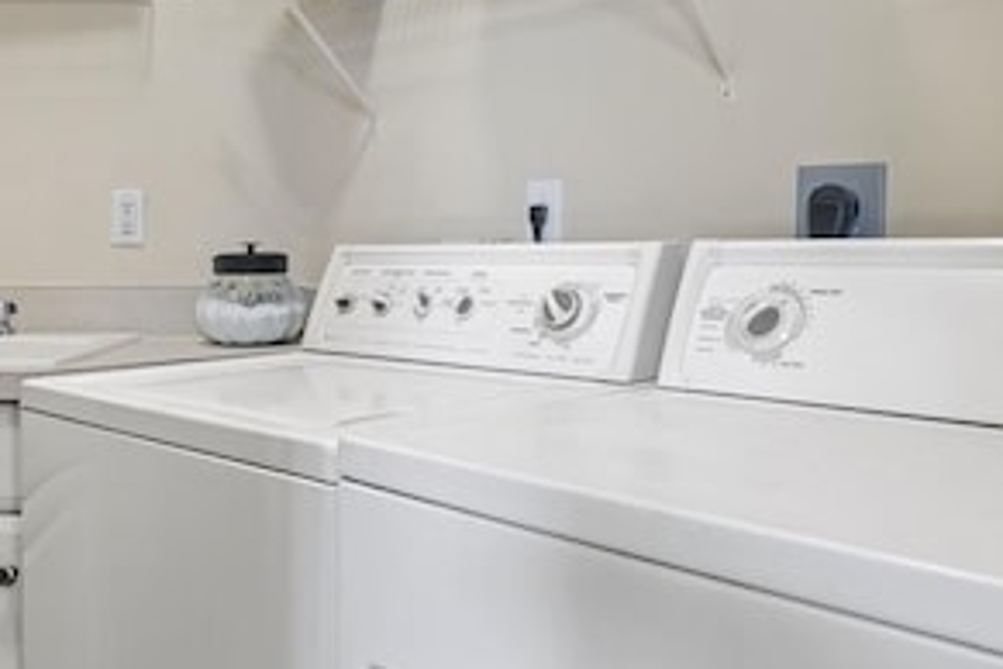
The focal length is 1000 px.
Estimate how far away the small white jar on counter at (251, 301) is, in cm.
180.0
